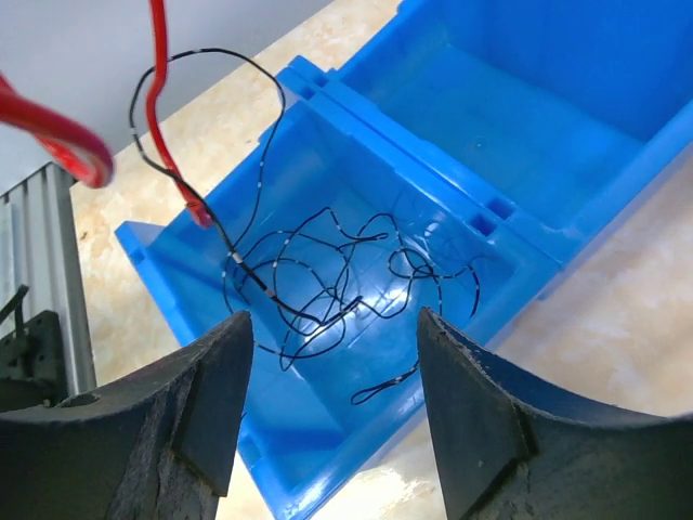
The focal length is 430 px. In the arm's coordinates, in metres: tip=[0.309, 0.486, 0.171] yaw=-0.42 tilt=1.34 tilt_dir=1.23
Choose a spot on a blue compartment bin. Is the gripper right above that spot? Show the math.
Blue compartment bin: at (549, 107)
Spot straight below the gripper: (411, 389)
Gap right in the image ≈ 0.120 m
Gap up in the image ≈ 0.192 m
Image right, in the arm's axes = (cos(yaw), sin(yaw)) = (cos(-0.42), sin(-0.42)) = (0.913, -0.408)
Image up, in the arm's axes = (-sin(yaw), cos(yaw)) = (0.408, 0.913)
Move = gap right * image right + gap up * image up = 0.120 * (0.913, -0.408) + 0.192 * (0.408, 0.913) = (0.188, 0.126) m
Goal = tip + move = (0.309, 0.486) + (0.188, 0.126) = (0.497, 0.612) m
Distance to move = sqrt(0.188^2 + 0.126^2) = 0.226 m
Lined up (within 0.02 m)? 0.226 >= 0.02, so no
